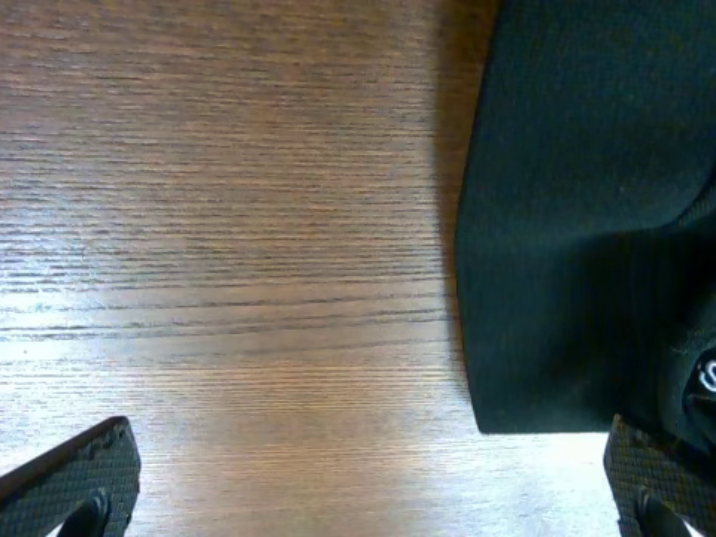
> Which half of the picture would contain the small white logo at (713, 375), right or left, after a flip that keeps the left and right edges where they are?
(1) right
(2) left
(1) right
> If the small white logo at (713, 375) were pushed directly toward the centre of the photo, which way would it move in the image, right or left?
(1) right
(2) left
(2) left
